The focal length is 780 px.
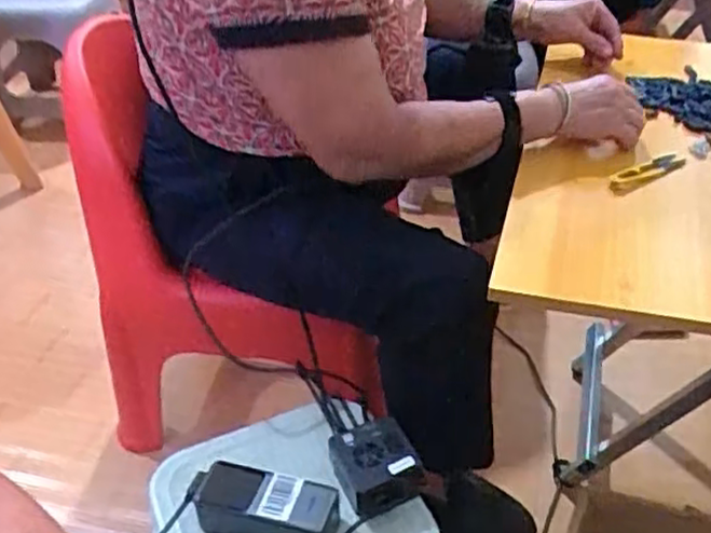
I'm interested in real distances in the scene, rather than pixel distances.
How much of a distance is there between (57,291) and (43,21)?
0.718m

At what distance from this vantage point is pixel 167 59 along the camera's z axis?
933 mm

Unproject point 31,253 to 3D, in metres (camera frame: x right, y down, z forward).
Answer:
(-0.689, -0.027, 1.754)

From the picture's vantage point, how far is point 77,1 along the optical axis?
211.0 cm

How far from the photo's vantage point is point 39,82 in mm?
2423

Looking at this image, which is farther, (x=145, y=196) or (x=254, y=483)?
(x=145, y=196)

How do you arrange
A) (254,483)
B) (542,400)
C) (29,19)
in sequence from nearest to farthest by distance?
(254,483) → (542,400) → (29,19)

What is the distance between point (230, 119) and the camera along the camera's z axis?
92.7 cm

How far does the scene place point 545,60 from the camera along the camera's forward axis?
1109 mm

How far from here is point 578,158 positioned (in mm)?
889

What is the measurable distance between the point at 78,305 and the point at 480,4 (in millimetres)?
961

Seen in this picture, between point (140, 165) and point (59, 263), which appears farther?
point (59, 263)

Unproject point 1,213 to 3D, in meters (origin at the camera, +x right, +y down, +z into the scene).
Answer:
(-0.762, -0.114, 1.785)

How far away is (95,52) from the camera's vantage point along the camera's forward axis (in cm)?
106.9

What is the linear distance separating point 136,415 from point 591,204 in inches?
28.40

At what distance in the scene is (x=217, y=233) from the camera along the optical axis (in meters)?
0.997

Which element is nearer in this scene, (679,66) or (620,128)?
(620,128)

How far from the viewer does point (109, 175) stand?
3.281 feet

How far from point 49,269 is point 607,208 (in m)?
1.283

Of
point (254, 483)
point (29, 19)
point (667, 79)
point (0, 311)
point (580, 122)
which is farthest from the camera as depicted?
point (29, 19)

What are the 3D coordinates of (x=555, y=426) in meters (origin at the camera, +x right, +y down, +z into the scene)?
(0.329, 0.263, 1.246)

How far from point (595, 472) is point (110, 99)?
0.827 metres

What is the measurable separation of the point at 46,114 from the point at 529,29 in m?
1.444
